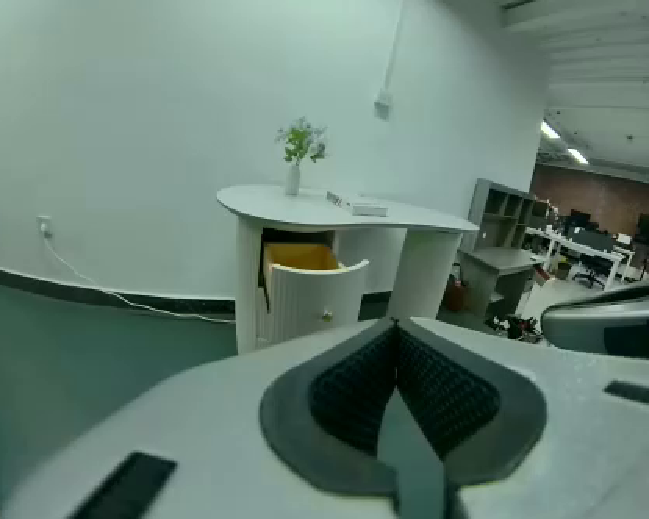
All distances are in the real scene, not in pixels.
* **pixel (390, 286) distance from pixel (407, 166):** 2.8 feet
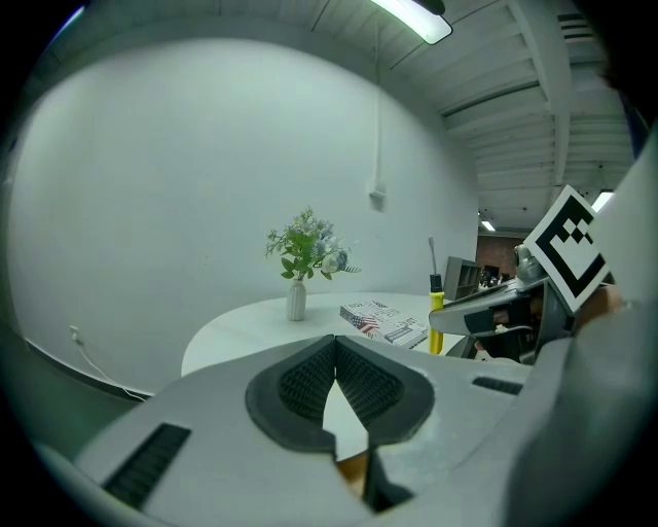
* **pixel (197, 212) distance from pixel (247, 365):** 2.1 feet
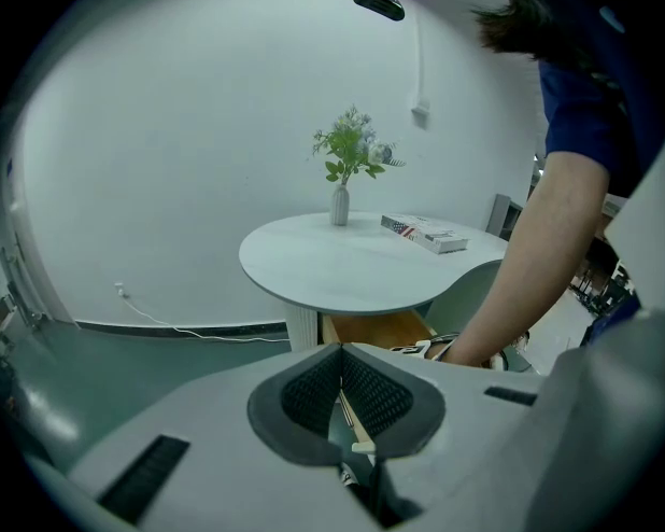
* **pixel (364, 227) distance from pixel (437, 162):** 2.2 feet
